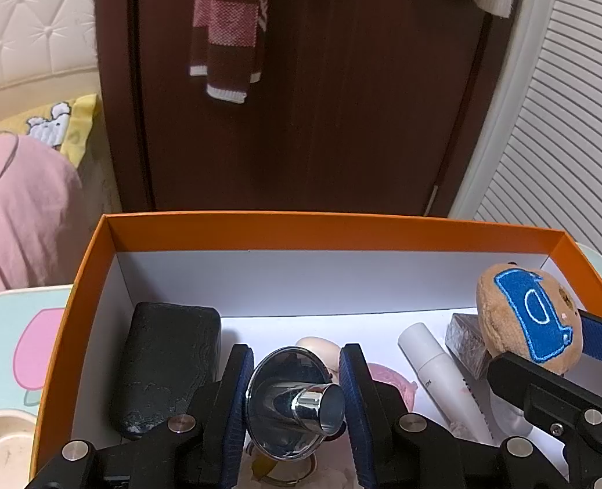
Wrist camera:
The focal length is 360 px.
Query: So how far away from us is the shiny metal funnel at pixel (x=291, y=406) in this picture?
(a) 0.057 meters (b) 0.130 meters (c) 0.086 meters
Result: c
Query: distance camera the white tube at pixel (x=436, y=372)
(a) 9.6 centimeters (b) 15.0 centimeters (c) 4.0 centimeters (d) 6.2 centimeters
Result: b
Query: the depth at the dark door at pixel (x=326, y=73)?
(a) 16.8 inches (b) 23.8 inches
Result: b
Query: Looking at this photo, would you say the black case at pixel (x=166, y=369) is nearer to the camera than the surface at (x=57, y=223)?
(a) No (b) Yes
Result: b
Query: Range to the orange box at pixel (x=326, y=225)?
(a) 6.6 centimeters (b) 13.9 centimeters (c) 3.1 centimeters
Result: b
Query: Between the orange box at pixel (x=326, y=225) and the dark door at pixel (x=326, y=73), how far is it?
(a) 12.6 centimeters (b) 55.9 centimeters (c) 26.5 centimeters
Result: b
